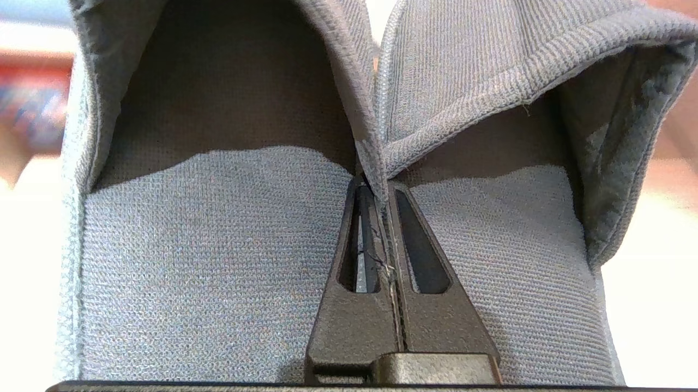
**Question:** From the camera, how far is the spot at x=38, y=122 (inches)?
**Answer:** 26.4 inches

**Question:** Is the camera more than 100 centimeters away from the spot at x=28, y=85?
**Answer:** No

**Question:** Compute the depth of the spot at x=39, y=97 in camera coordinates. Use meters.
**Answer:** 0.624 meters

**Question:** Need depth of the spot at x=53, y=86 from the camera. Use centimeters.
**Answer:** 60.8 centimeters

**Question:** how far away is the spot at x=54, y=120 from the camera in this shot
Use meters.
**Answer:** 0.669 meters

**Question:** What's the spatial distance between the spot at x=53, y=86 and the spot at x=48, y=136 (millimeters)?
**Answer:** 148 millimeters

